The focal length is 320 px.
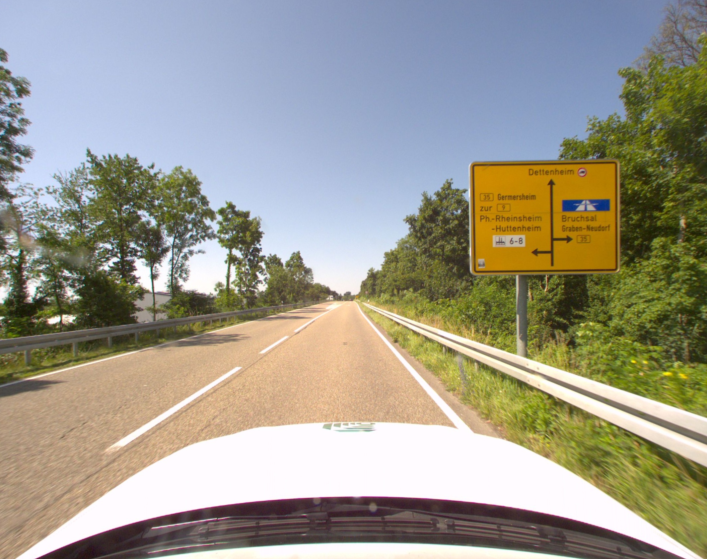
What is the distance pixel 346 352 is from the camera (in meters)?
9.14

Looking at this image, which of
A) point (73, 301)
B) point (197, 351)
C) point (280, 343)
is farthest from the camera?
point (73, 301)

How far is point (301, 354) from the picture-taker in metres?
8.81

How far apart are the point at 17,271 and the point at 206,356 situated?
17.9 m

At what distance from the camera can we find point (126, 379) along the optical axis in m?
6.20

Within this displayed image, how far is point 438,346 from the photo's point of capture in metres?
8.22

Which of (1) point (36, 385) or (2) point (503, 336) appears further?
(2) point (503, 336)

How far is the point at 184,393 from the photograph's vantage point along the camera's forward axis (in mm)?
5171

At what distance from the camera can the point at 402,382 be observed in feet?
19.1

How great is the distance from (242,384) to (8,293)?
21.5 m

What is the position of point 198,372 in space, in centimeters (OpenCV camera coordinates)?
(-330, 195, 668)

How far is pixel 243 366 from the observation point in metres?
7.33

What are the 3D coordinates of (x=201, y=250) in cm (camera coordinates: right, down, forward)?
(-1217, -226, 2580)

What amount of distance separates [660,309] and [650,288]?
1505 mm

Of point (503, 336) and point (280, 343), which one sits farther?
point (280, 343)

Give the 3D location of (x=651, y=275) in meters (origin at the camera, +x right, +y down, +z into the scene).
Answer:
(8.95, -0.09, 10.06)

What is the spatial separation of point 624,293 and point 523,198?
9.06 meters

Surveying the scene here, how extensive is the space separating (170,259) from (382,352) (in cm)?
2145

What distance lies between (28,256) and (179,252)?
9223 mm

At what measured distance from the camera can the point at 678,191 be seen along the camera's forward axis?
470 inches

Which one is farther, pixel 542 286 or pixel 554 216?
pixel 542 286

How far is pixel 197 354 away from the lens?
9.00 meters

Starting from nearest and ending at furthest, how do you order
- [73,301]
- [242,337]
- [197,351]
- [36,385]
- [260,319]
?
[36,385] → [197,351] → [242,337] → [73,301] → [260,319]
